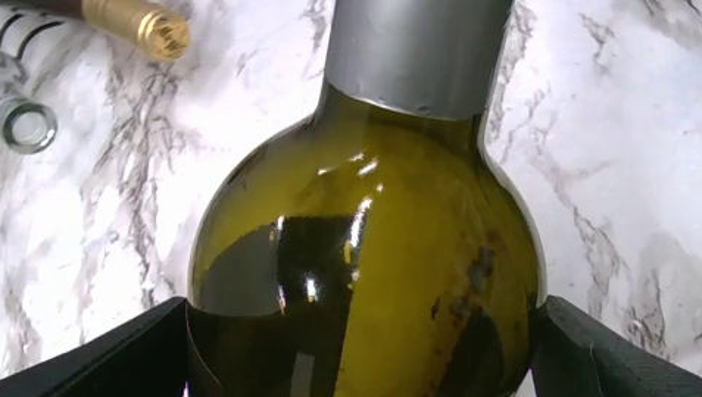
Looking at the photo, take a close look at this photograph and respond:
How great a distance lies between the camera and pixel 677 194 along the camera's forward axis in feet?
0.815

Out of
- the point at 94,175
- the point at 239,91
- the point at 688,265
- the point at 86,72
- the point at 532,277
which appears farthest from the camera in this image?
the point at 86,72

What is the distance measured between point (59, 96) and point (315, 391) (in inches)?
15.98

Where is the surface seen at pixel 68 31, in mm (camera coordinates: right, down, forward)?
(-199, -118, 470)

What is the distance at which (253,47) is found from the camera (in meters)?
0.383

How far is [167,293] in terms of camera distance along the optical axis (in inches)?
13.63

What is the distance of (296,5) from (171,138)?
10.8cm

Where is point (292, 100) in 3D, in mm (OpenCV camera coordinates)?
(-32, -53, 355)

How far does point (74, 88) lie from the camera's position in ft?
1.457

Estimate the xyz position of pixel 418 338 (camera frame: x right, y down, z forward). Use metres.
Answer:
(0.011, 0.023, 0.102)

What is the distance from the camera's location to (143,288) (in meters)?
0.355

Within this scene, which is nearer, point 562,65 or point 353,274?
point 353,274

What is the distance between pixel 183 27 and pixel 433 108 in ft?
0.955

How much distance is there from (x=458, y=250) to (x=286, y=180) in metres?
0.031

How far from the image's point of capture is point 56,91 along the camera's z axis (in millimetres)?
452

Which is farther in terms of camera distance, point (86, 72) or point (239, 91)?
point (86, 72)

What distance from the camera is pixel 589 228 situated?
0.260 m

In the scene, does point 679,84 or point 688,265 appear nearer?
point 688,265

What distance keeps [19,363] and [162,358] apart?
302 mm

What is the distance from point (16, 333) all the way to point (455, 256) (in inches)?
14.24

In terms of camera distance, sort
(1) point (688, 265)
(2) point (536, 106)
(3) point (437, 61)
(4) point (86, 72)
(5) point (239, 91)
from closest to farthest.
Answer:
(3) point (437, 61)
(1) point (688, 265)
(2) point (536, 106)
(5) point (239, 91)
(4) point (86, 72)

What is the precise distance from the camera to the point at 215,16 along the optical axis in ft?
1.336

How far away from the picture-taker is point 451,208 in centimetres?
10.4
